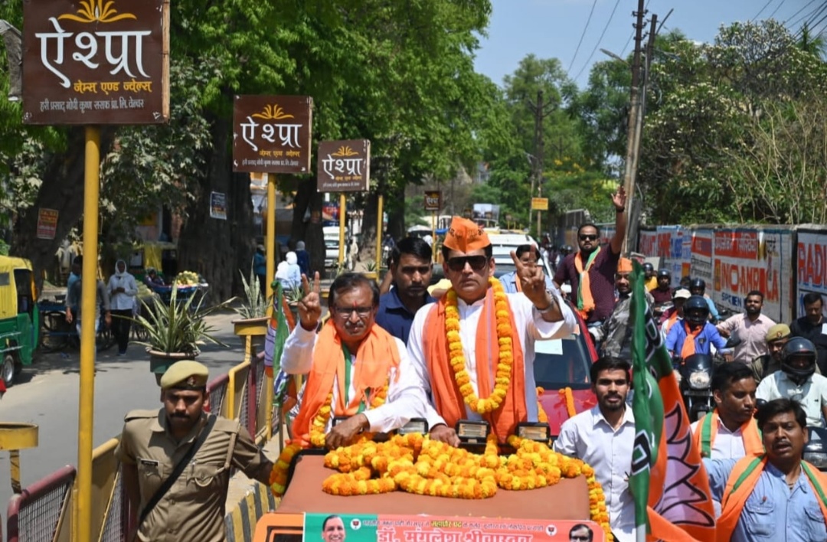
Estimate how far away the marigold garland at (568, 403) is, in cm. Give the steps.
Edges: (564, 387), (574, 415)
Physical size ≈ 20.8 cm
Apparent size = √((574 - 564)² + (415 - 387)²) = 30 px
Focal length ≈ 1130 px
Depth = focal length · physical size / apparent size = 1130 · 20.8 / 30 = 783.5 cm
